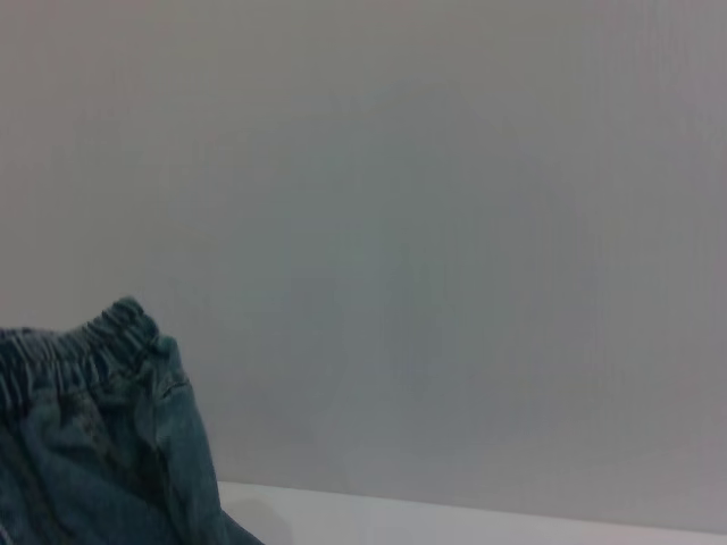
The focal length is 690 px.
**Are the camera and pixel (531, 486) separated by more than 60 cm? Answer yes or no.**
no

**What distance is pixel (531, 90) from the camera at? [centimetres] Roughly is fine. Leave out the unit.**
40

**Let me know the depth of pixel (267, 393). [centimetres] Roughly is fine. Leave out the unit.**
52

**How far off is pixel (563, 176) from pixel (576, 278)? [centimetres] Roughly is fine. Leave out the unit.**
6

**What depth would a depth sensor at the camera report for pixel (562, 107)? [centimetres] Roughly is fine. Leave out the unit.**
39

